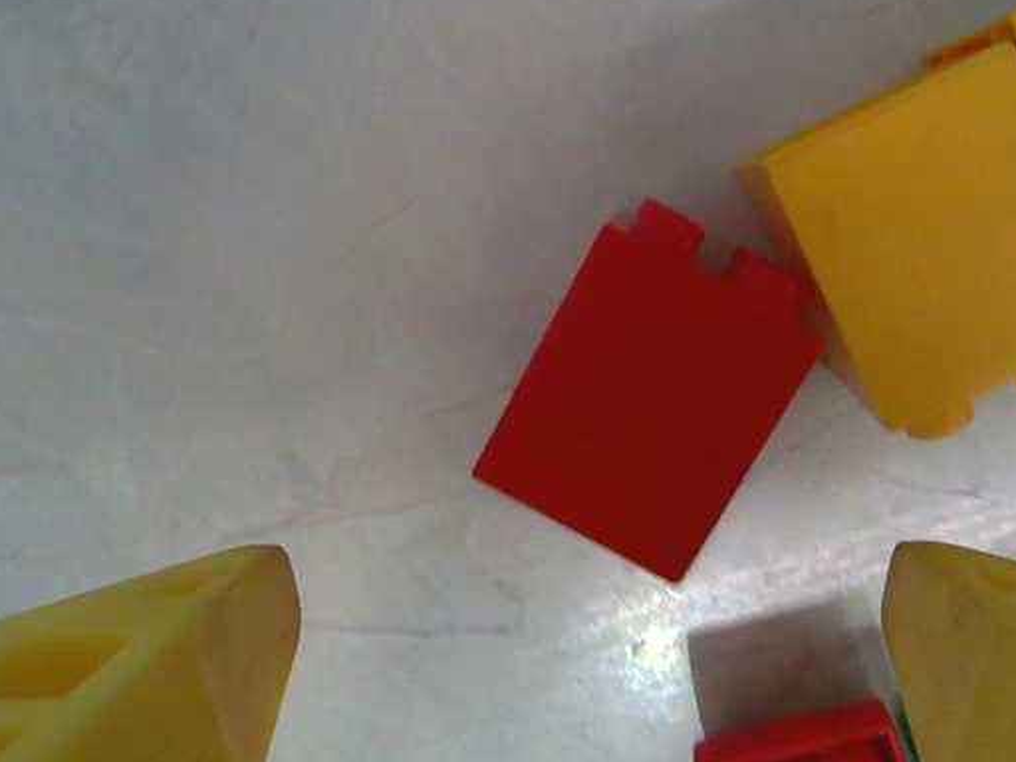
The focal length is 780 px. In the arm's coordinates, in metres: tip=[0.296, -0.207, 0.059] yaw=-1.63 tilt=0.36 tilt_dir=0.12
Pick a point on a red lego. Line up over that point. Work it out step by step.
Red lego: pixel (669, 364)
Spot straight below the gripper: (593, 547)
Offset right in the picture ≈ 0.010 m
Offset up in the picture ≈ 0.026 m
Picture right, in the arm's axes = (cos(yaw), sin(yaw)) = (cos(-1.63), sin(-1.63)) = (-0.059, -0.998)
Picture up, in the arm's axes = (-sin(yaw), cos(yaw)) = (0.998, -0.059)
Move = offset right × picture right + offset up × picture up = 0.010 × (-0.059, -0.998) + 0.026 × (0.998, -0.059) = (0.025, -0.012) m
Goal = tip + move = (0.296, -0.207) + (0.025, -0.012) = (0.321, -0.219) m
Length of the move = √(0.025² + (-0.012)²) = 0.028 m
Already lined up (within 0.02 m)? 0.028 ≥ 0.02, so no
